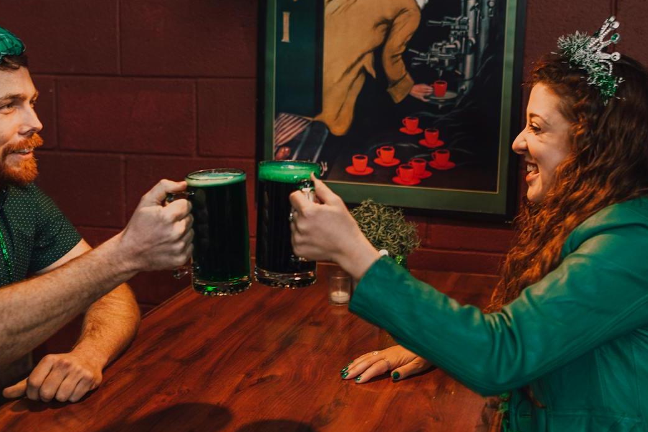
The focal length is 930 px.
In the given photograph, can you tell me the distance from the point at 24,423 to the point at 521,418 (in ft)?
2.78

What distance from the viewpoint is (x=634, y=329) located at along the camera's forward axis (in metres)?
1.50

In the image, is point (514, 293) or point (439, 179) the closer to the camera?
point (514, 293)

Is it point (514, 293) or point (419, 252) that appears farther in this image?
point (419, 252)

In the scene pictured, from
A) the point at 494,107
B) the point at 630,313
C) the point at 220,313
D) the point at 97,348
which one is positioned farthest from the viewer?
the point at 494,107

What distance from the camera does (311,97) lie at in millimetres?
2665

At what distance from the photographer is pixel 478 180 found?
2.59m

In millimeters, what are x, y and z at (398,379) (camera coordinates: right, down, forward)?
(136, 301, 1723)

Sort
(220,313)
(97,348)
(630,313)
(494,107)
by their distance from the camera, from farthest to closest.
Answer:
(494,107) > (220,313) > (97,348) > (630,313)

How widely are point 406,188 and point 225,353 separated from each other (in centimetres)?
98

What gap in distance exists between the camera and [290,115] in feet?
8.81

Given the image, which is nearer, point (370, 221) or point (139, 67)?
point (370, 221)

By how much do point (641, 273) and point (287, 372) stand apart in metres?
0.65

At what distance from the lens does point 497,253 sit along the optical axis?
264 cm

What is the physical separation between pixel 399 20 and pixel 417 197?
491 millimetres

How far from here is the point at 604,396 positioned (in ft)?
5.01

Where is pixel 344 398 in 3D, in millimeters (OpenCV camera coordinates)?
(35, 317, 1616)

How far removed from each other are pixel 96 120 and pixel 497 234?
49.6 inches

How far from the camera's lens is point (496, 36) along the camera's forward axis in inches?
99.0

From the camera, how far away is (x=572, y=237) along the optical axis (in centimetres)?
155

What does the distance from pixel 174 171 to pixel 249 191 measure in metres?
0.24

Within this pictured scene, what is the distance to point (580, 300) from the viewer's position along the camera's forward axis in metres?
1.42

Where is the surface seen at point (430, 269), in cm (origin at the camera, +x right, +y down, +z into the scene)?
(30, 15, 267)
